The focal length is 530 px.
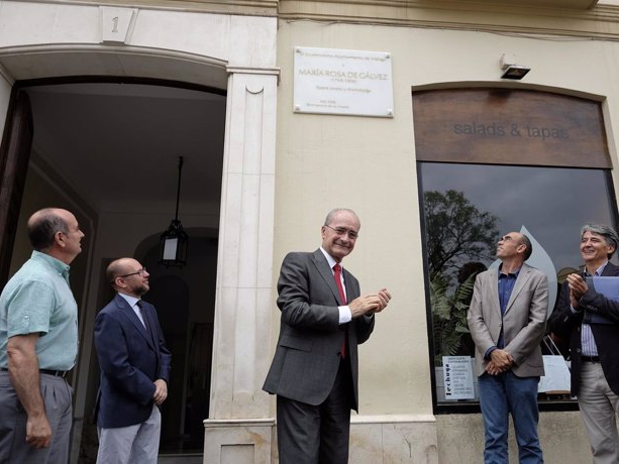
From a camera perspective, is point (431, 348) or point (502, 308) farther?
point (431, 348)

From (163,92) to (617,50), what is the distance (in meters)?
5.30

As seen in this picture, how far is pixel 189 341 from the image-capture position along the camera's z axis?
12.1 meters

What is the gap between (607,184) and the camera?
557 cm

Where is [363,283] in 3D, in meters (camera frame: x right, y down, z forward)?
(0.48, 0.47, 4.76)

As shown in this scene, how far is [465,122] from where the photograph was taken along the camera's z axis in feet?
18.3

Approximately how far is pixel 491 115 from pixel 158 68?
11.6ft

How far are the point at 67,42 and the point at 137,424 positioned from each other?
145 inches

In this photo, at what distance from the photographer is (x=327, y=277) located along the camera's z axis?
320 centimetres

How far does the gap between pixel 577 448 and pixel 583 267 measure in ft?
5.67

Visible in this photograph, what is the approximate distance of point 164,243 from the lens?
7.70m

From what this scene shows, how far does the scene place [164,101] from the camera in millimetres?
6805

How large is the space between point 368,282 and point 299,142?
1.50 m

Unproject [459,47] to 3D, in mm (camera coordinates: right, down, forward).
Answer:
(1631, -1997, 5680)

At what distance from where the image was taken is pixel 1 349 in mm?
2749

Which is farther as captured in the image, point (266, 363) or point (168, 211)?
point (168, 211)

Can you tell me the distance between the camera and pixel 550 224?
17.9ft

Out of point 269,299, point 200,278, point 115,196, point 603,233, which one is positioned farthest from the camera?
point 200,278

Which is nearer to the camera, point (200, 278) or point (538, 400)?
point (538, 400)

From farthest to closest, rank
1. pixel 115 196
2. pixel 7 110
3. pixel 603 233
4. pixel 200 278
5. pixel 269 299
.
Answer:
pixel 200 278, pixel 115 196, pixel 7 110, pixel 269 299, pixel 603 233

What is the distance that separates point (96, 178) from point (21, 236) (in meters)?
2.21

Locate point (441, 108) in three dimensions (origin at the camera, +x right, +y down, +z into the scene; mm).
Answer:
(1407, -1315, 5576)

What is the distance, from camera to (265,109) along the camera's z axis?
198 inches
